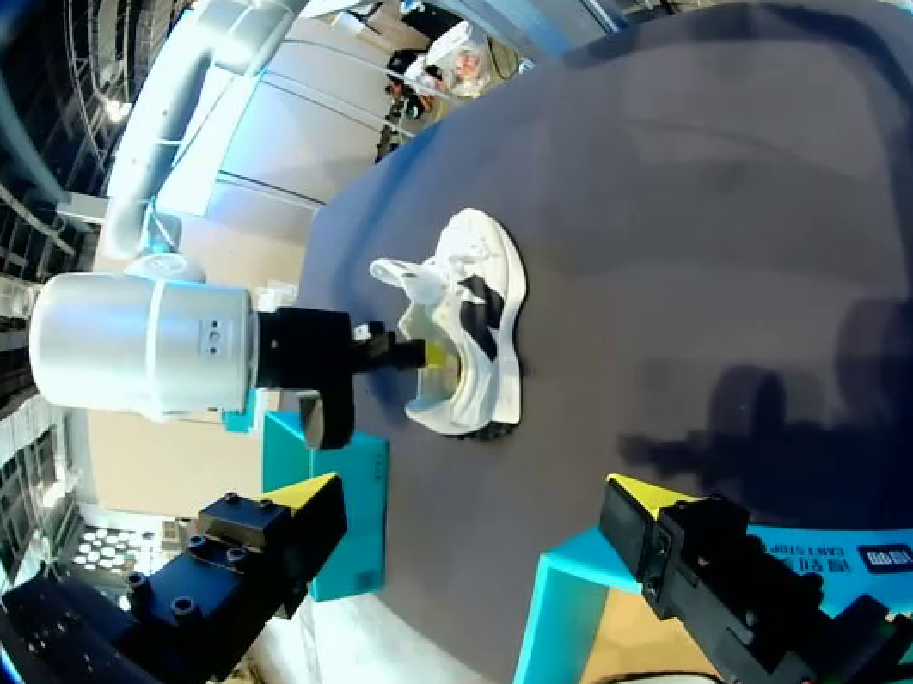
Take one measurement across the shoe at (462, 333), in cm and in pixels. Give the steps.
True span ≈ 24.6 cm
Edges: (439, 239), (489, 436)
Apparent span = sqrt((489 - 439)^2 + (436 - 239)^2) = 203 px
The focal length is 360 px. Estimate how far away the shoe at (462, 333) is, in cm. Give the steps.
Depth = focal length * true span / apparent span = 360 * 24.6 / 203 = 43.6 cm
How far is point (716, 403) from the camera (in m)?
0.264
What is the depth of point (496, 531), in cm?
40.8
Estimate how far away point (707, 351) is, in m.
0.277
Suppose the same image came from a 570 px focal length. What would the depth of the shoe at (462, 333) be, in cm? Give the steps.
Depth = focal length * true span / apparent span = 570 * 24.6 / 203 = 69.1 cm
